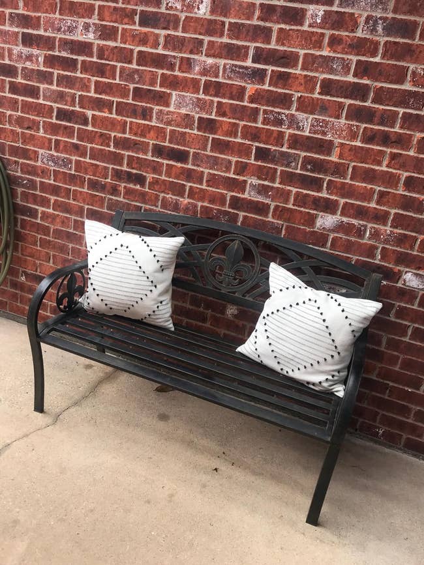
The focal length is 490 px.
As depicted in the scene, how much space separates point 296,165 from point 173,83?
0.73 metres

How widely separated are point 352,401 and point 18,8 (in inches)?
101

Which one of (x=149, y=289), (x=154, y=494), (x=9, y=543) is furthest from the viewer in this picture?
(x=149, y=289)

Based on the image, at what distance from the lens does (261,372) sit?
2166 mm

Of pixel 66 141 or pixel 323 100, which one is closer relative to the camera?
pixel 323 100

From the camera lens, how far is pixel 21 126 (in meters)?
2.80

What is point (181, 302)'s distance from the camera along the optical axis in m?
2.73

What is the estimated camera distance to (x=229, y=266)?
2432 mm

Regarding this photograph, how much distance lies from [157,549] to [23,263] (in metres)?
1.95

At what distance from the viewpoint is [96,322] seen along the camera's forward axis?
2395 mm

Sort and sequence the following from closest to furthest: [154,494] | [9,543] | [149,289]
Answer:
[9,543], [154,494], [149,289]

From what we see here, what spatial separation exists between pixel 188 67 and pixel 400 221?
4.04ft

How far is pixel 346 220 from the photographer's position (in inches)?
89.6

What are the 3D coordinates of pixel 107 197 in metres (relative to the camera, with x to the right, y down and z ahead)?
(-0.58, -0.47, 2.71)

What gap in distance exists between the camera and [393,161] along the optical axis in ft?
7.02

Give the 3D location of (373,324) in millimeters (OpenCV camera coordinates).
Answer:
(763, 201, 2332)

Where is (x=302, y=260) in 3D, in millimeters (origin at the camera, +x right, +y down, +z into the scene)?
(426, -101, 2307)

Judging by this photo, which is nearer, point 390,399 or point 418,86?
point 418,86

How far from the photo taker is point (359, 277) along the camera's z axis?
229 cm

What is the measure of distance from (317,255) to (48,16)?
72.8 inches

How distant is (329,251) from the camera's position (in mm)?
2344

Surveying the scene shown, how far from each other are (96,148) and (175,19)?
764mm

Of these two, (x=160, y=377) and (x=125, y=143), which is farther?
(x=125, y=143)
